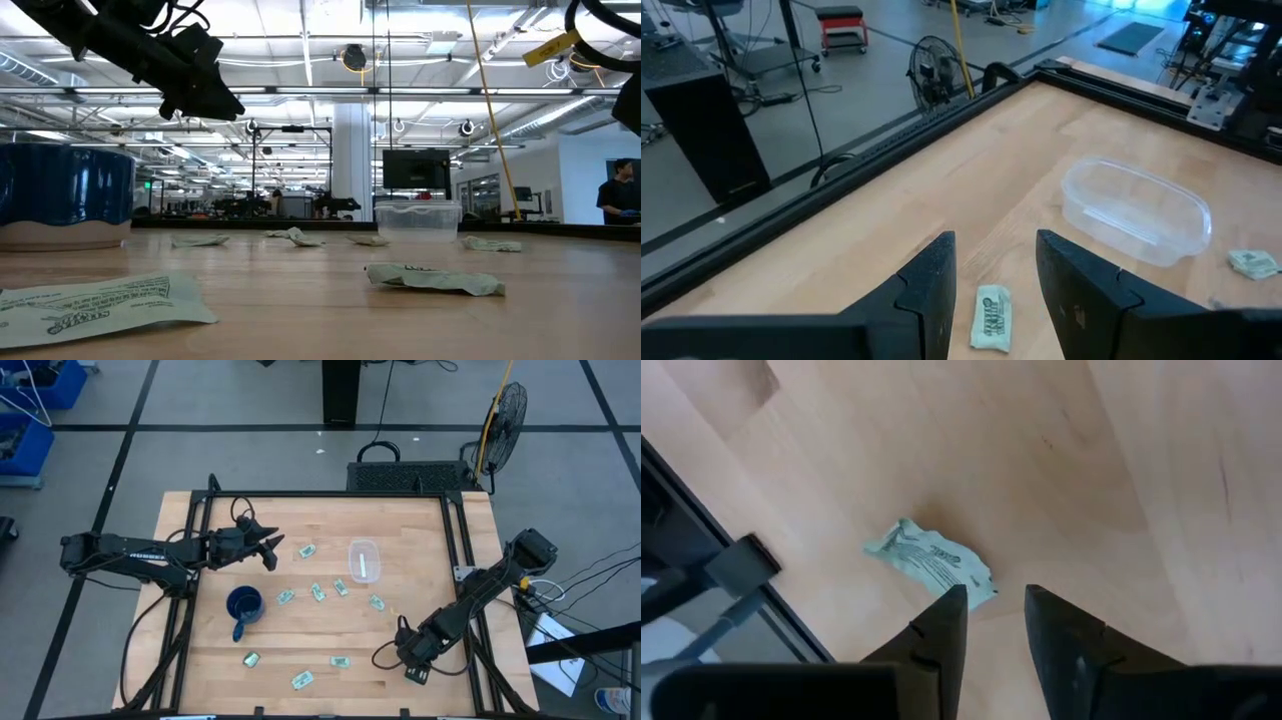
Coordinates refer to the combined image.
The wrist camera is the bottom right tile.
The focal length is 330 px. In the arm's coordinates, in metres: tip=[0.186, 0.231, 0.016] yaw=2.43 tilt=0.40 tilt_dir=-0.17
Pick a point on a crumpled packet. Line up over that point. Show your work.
Crumpled packet: at (930, 561)
Where the gripper would land: (1007, 567)
Offset right in the picture ≈ -0.032 m
Offset up in the picture ≈ -0.004 m
Picture right, in the arm's axes = (cos(yaw), sin(yaw)) = (cos(2.43), sin(2.43)) = (-0.757, 0.653)
Picture up, in the arm's axes = (-sin(yaw), cos(yaw)) = (-0.653, -0.757)
Move = offset right × picture right + offset up × picture up = -0.032 × (-0.757, 0.653) + (-0.004) × (-0.653, -0.757) = (0.027, -0.018) m
New position = tip + move = (0.186, 0.231) + (0.027, -0.018) = (0.213, 0.213) m
Length of the move = √(0.027² + (-0.018)²) = 0.032 m
Lined up to begin with (within 0.02 m)? 0.032 ≥ 0.02, so no
